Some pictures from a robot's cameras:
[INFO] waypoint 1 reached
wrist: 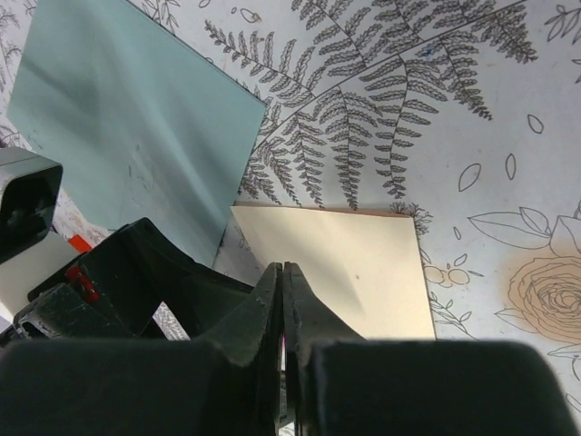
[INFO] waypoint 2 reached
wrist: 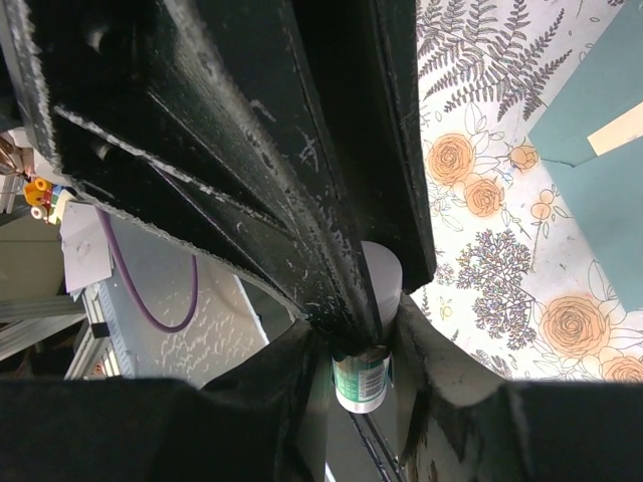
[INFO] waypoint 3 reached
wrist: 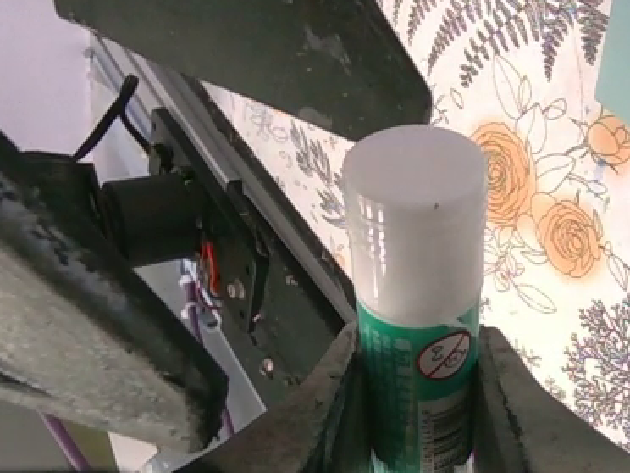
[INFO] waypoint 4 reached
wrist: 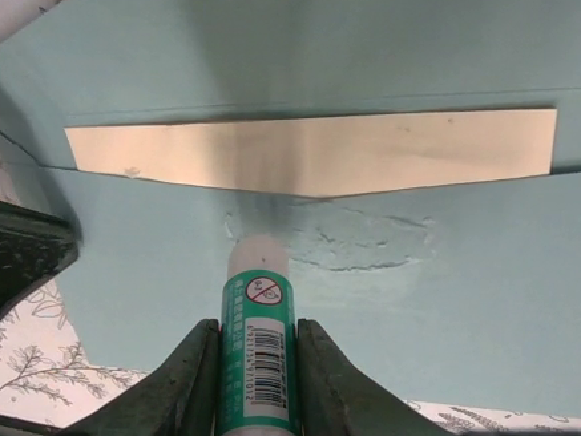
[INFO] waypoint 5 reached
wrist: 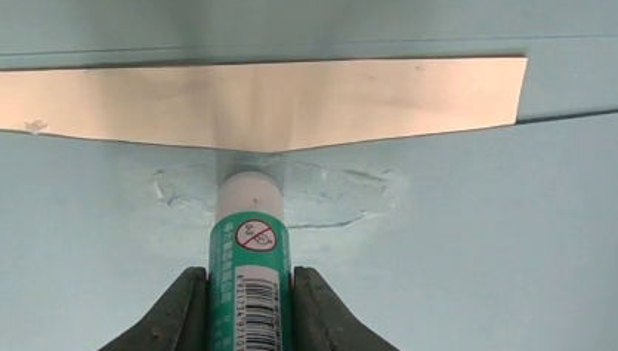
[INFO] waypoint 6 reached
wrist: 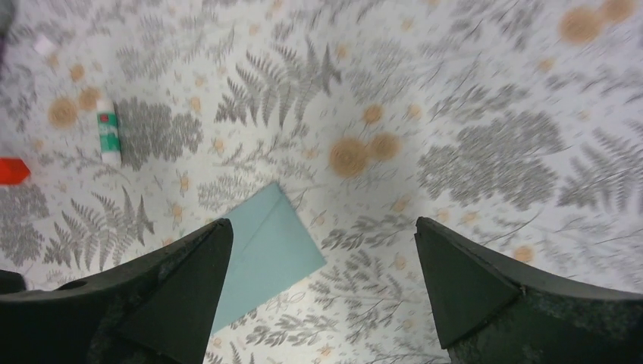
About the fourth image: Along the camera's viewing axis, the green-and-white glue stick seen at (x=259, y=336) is 13.2 cm out.
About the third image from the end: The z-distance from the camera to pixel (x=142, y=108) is 16.9 cm.
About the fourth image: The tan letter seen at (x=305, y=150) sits 16.4 cm from the camera.
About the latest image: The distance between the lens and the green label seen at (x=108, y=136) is 38.5 cm.
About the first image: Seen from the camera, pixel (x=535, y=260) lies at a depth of 13.7 cm.
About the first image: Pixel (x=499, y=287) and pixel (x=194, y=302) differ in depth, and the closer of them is pixel (x=499, y=287).
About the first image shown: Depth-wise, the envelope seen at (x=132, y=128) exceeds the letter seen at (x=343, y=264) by 3.7 cm.
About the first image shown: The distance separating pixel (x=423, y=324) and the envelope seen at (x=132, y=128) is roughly 19.4 cm.
